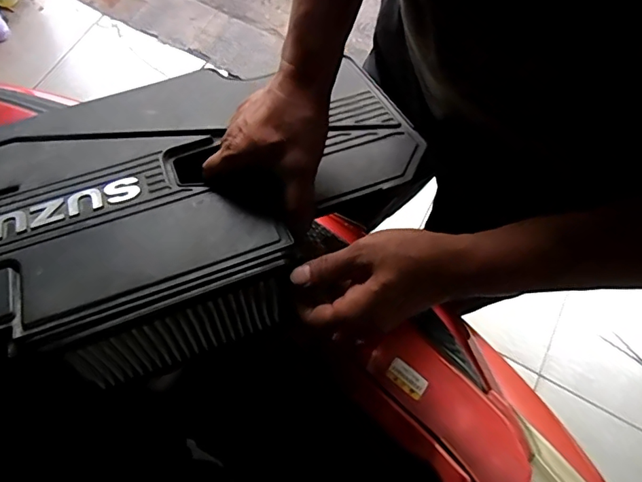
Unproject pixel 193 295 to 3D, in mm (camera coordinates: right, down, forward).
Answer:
(-101, 43, 391)

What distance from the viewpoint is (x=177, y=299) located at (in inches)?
15.27

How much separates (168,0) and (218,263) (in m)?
1.545

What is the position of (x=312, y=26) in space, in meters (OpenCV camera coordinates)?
(-0.007, -0.163, 0.378)

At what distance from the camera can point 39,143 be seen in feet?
1.599

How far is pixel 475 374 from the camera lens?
0.584 meters

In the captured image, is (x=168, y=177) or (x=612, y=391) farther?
(x=612, y=391)

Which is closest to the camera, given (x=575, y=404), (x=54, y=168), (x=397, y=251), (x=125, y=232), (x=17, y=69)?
(x=397, y=251)

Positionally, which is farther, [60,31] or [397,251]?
[60,31]

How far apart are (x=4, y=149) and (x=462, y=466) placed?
54.4 centimetres

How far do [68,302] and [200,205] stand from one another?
0.133m

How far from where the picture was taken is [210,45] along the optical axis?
1.555m

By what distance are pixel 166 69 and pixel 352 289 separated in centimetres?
136.9

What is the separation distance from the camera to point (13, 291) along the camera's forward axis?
382 millimetres

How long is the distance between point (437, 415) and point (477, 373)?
82mm

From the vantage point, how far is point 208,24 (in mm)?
1566

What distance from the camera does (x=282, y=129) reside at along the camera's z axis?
0.393 m

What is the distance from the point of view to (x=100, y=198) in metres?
0.437

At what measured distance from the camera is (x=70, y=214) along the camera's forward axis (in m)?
0.427

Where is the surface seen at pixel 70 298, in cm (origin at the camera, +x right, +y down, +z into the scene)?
(-19.7, 4.6, 37.9)

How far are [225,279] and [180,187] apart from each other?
0.107 metres

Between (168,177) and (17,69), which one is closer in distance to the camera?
(168,177)

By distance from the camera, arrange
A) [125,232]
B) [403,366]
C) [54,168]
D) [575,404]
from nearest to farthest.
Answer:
[125,232]
[54,168]
[403,366]
[575,404]
